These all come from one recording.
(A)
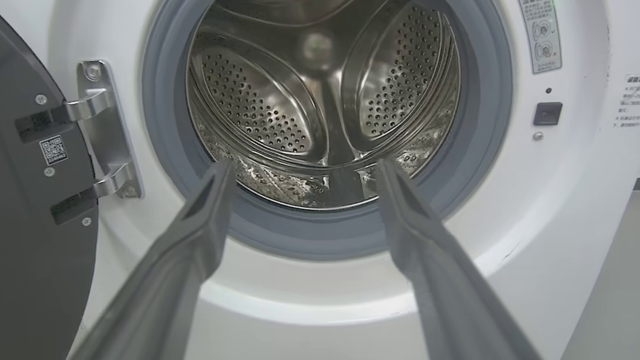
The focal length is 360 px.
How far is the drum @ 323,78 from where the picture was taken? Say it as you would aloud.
seventy-three centimetres
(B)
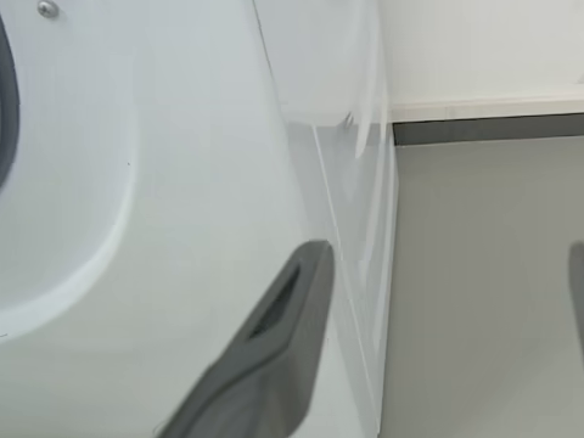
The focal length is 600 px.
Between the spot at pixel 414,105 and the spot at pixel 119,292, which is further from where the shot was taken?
the spot at pixel 414,105
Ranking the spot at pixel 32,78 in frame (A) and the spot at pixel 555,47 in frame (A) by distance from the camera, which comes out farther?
the spot at pixel 555,47 in frame (A)
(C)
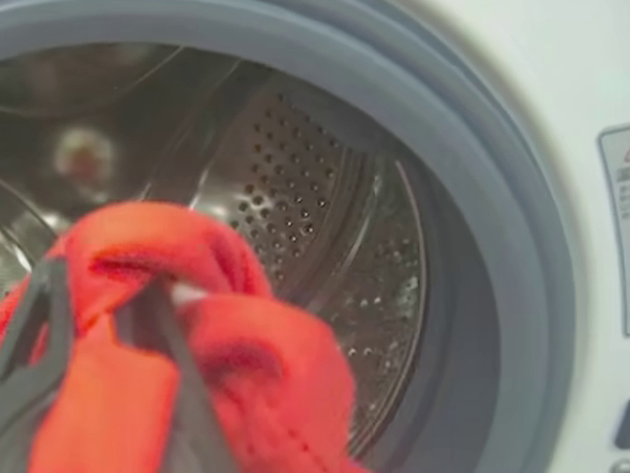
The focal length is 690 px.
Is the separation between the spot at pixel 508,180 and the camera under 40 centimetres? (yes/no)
yes
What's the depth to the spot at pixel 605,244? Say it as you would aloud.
twenty-seven centimetres
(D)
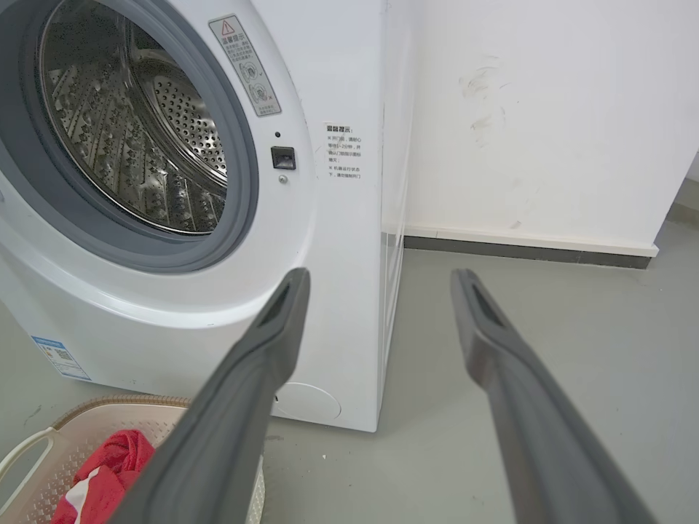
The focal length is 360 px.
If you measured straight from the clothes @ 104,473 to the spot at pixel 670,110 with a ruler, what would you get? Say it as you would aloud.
one hundred twenty-one centimetres
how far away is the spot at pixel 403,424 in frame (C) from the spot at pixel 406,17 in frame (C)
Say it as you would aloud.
twenty centimetres
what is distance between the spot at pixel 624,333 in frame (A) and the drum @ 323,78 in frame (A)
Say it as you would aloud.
seventy-four centimetres
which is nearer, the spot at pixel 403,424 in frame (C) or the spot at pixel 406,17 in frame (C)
the spot at pixel 406,17 in frame (C)
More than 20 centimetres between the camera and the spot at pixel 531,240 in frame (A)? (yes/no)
yes
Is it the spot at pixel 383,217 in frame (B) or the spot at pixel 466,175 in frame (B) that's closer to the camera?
the spot at pixel 383,217 in frame (B)
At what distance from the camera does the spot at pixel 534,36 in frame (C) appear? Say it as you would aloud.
twenty-three centimetres
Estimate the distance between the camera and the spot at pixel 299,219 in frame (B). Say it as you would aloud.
thirty-five centimetres
